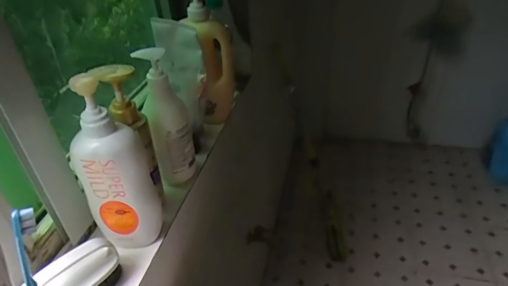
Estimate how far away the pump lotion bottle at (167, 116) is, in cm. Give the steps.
Edge pixels: (146, 48), (184, 182)
Real span: about 21.7 cm
Apparent span = sqrt((184 - 146)^2 + (182 - 48)^2) = 139 px
Focal length: about 360 px
Distance from the camera = focal length * real span / apparent span = 360 * 21.7 / 139 = 56.2 cm
